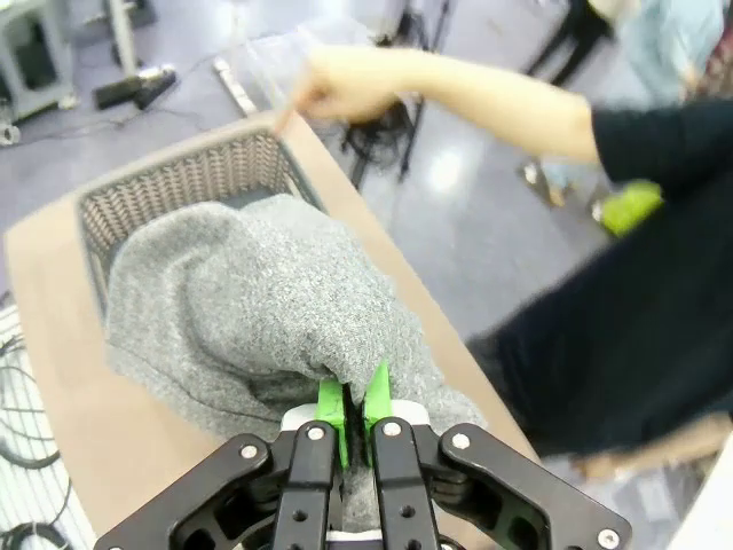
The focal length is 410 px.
[request] Give me the range from the camera to the spot at pixel (604,179). Give it in centimeters.
[reply] 228.8 cm.
[request] Checking: how far is the spot at pixel (156,352) from my camera right now? Give it in centimeters.
[reply] 14.6 cm.
[request] Which lies at the greater depth: the spot at pixel (558,32) or the spot at pixel (54,347)?
[reply] The spot at pixel (558,32).
[request] How much distance separates the camera from the spot at pixel (720,253)? Give it in centimeters.
[reply] 33.2 cm.
